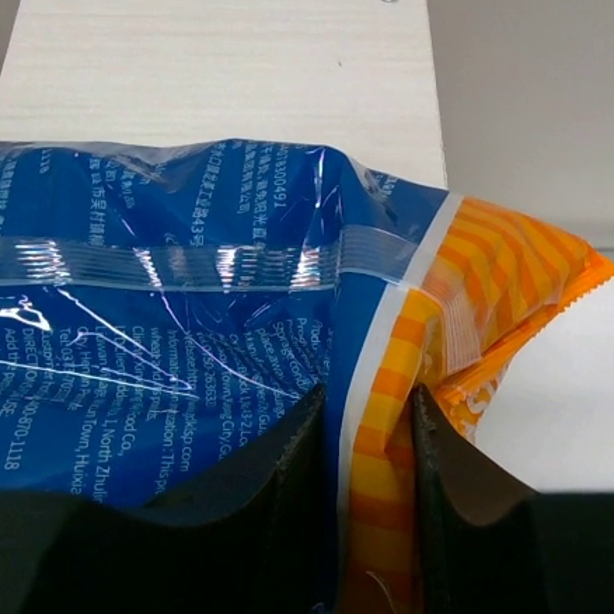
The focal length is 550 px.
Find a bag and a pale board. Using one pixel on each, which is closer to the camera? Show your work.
Bag: at (195, 310), depth ~ 18.0 cm
Pale board: at (223, 58), depth ~ 25.7 cm
Comparison: 18.0 < 25.7
Closer to the camera: bag
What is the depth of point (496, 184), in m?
0.542
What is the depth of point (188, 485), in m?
0.080
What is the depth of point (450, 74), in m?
0.411
